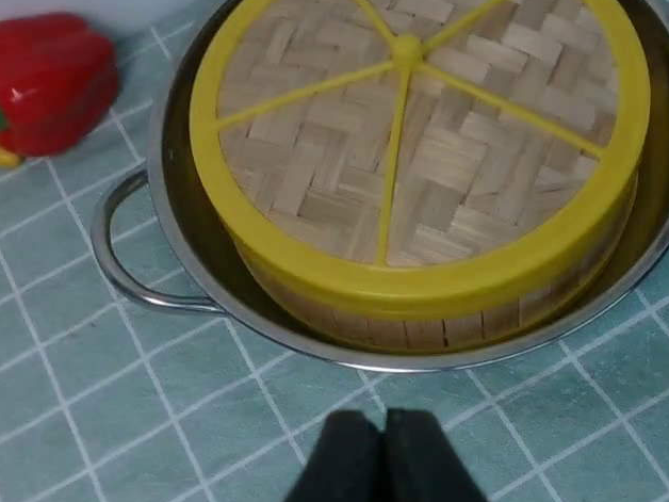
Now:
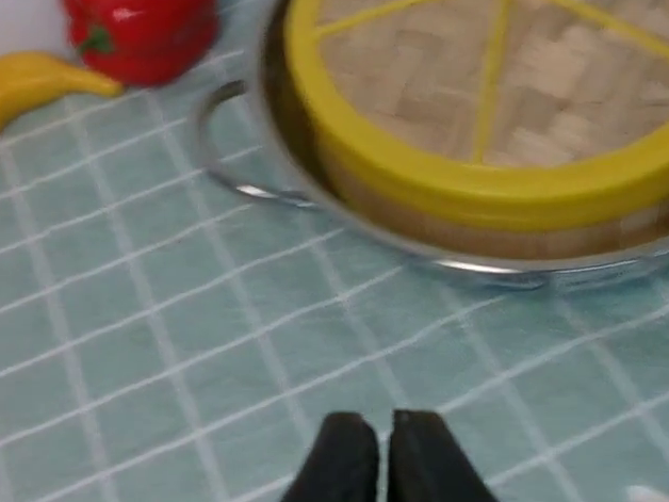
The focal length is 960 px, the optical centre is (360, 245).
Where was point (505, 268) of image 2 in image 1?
[409, 367]
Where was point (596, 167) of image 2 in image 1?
[489, 267]
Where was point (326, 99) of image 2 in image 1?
[220, 202]
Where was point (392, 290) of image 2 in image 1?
[304, 364]
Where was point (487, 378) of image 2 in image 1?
hidden
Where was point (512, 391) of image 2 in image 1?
hidden
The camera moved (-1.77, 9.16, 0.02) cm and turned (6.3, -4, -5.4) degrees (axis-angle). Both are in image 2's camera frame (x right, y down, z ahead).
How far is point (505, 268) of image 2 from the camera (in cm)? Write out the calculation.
Match in image 1: (409, 367)
Lens distortion: small
With the camera's turn undone = (409, 367) rotated by (-6.3, 4, 5.4) degrees = (461, 485)
Parallax in y = 485 − 268 = 217 px
Pixels from centre = 485 − 245 = 240 px
Depth = (focal length × move down − pixels from centre × move ahead) / parallax = (960 × 9.16 − 240 × 0.02) / 217 = (8793.6 − 4.8) / 217 = 8788.8 / 217 = 40.5 cm
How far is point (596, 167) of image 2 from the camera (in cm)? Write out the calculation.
Match in image 1: (489, 267)
Lens distortion: small
With the camera's turn undone = (489, 267) rotated by (-6.3, 4, 5.4) degrees = (552, 390)
Parallax in y = 390 − 167 = 223 px
Pixels from centre = 390 − 245 = 145 px
Depth = (focal length × move down − pixels from centre × move ahead) / parallax = (960 × 9.16 − 145 × 0.02) / 223 = (8793.6 − 2.9) / 223 = 8790.7 / 223 = 39.4 cm
